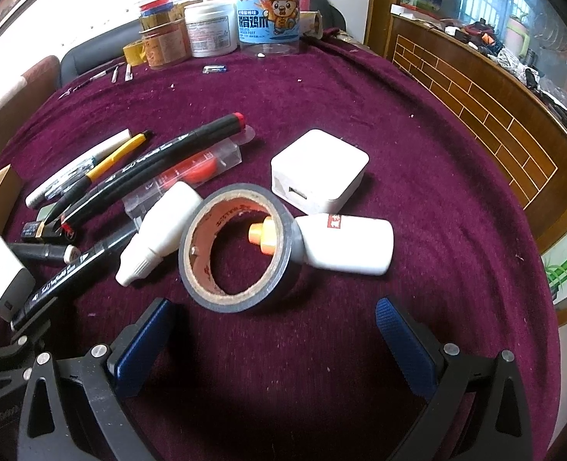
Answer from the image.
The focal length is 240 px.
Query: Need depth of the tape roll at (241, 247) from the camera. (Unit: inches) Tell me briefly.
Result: Depth: 5.0 inches.
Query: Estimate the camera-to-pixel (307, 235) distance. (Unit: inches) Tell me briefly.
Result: It's about 4.1 inches away.
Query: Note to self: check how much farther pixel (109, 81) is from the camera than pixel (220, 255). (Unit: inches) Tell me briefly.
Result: About 6.8 inches further away.
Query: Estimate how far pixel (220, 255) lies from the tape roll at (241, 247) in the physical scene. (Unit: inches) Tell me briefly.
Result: The distance is about 0.5 inches.
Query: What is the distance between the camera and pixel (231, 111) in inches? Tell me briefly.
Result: Depth: 7.9 inches.
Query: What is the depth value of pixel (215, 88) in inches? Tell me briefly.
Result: Approximately 9.0 inches.
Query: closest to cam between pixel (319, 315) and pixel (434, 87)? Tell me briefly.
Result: I'd say pixel (319, 315).
